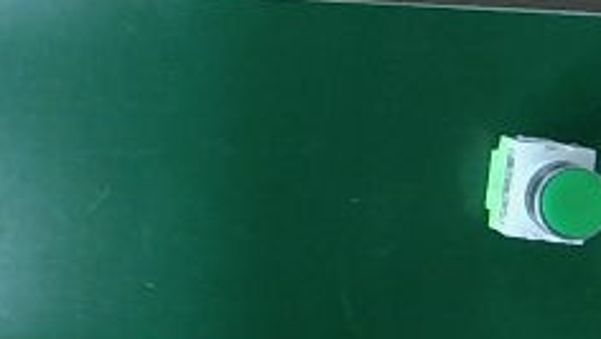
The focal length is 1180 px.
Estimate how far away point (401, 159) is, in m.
0.48
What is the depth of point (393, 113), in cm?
47.7
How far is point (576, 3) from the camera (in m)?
0.54
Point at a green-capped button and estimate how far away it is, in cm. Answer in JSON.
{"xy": [576, 200], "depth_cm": 42.1}
